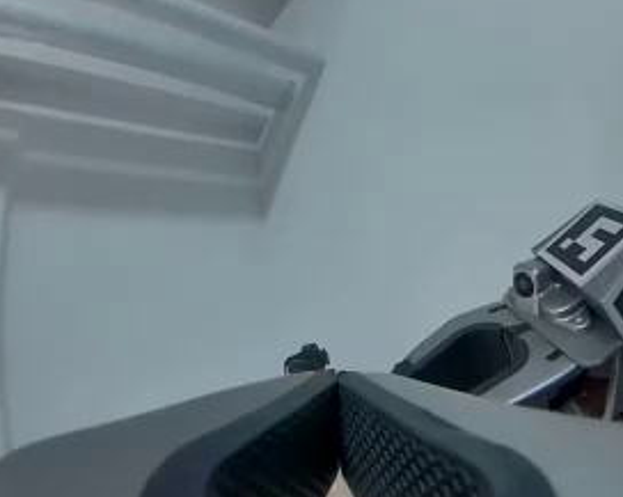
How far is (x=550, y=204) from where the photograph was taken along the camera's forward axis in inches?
22.82

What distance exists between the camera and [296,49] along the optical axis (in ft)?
3.438

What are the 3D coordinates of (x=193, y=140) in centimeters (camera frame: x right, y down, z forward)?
(-49.5, -43.2, 135.4)

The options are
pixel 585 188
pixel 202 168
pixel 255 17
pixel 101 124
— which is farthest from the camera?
pixel 255 17

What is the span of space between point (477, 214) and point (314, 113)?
72.4 cm

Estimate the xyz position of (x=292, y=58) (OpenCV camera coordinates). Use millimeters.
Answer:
(-78, -648, 1070)

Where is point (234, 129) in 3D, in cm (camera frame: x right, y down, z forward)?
(-35.2, -52.5, 147.4)

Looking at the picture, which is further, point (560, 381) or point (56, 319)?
point (56, 319)

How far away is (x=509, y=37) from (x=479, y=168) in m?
0.316

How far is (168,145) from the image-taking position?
50.68 inches

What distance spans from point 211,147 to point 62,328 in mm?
875

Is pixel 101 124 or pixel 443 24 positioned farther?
pixel 101 124

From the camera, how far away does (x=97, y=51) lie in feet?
2.936

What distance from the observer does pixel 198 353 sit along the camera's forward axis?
1203mm

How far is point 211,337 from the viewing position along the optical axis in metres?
1.248

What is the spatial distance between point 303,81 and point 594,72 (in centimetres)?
100.7

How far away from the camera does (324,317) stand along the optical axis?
3.754 ft

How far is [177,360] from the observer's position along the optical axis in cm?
115.6

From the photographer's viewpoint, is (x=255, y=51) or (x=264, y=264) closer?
(x=255, y=51)

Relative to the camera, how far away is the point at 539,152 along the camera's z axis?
58.8 centimetres

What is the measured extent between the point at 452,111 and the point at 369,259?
466 mm

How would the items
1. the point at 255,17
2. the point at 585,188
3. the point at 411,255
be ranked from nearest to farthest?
the point at 585,188
the point at 411,255
the point at 255,17

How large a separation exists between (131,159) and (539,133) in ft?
4.238
